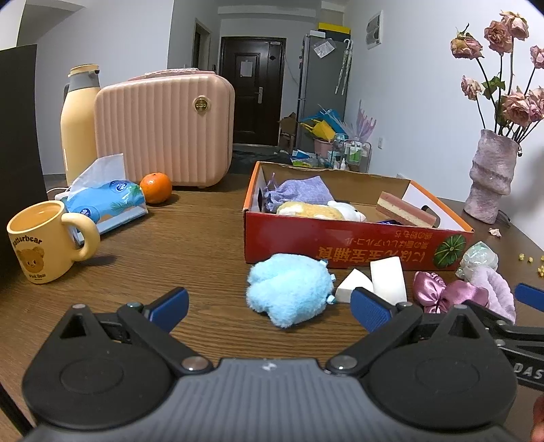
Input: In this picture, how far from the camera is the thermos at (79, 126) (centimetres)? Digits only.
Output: 43.9
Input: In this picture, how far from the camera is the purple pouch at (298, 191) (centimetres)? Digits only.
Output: 43.4
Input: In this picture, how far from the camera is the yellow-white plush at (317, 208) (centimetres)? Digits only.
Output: 33.5
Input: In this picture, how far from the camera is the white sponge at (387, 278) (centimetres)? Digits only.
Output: 21.6
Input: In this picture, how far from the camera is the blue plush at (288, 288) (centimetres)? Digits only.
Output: 22.8
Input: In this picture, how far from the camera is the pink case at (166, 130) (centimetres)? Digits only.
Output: 44.6
